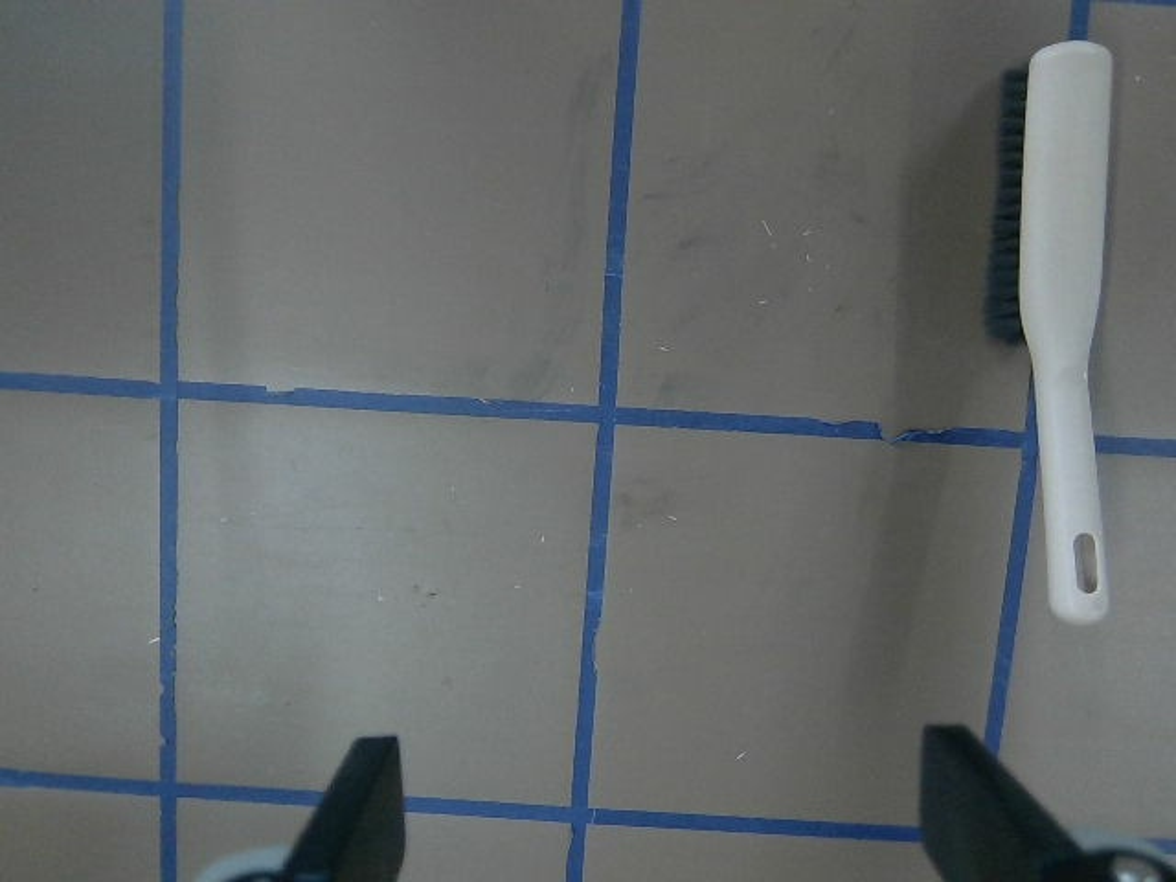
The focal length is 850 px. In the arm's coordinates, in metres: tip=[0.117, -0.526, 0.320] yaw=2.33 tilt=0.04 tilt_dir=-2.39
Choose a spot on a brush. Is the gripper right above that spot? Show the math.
Brush: pixel (1055, 105)
Spot straight below the gripper: (618, 513)
Error right in the picture ≈ 0.208 m
Error up in the picture ≈ 0.196 m
Picture right, in the arm's axes = (cos(yaw), sin(yaw)) = (cos(2.33), sin(2.33)) = (-0.688, 0.725)
Picture up, in the arm's axes = (-sin(yaw), cos(yaw)) = (-0.725, -0.688)
Move = error right × picture right + error up × picture up = 0.208 × (-0.688, 0.725) + 0.196 × (-0.725, -0.688) = (-0.285, 0.016) m
Goal = tip + move = (0.117, -0.526) + (-0.285, 0.016) = (-0.168, -0.510) m
Length of the move = √((-0.285)² + 0.016²) = 0.285 m
Lined up (within 0.02 m)? 0.285 ≥ 0.02, so no
